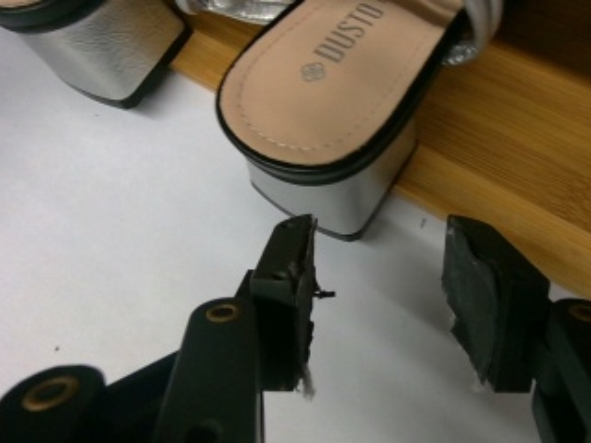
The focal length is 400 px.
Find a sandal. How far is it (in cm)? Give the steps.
Location: (324, 85)
Edge pixels: (269, 24), (411, 117)
Span in the image = sqrt((411 - 269)^2 + (117 - 24)^2) = 170 px
Physical span: about 5.3 cm
Distance from the camera = focal length * physical span / span in the image = 400 * 5.3 / 170 = 12.5 cm
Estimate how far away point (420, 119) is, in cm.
16.8
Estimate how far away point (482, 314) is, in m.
0.080
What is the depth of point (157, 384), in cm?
6.4
